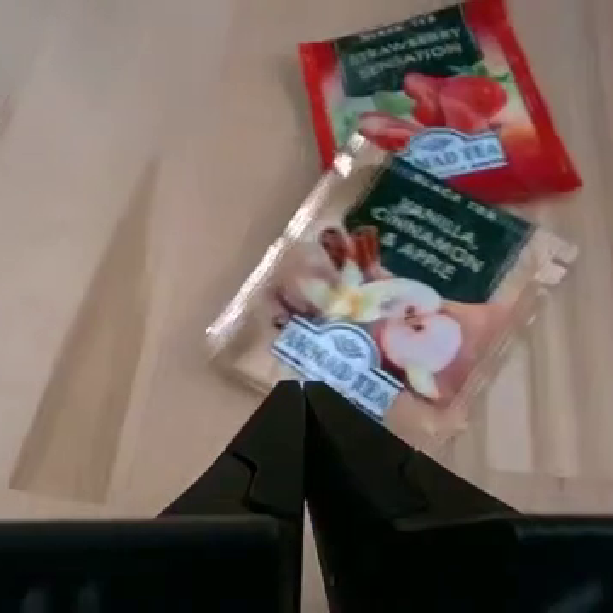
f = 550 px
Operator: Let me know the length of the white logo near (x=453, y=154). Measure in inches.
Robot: I'd guess 1 inch.
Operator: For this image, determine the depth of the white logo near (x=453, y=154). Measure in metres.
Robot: Looks like 0.16 metres.
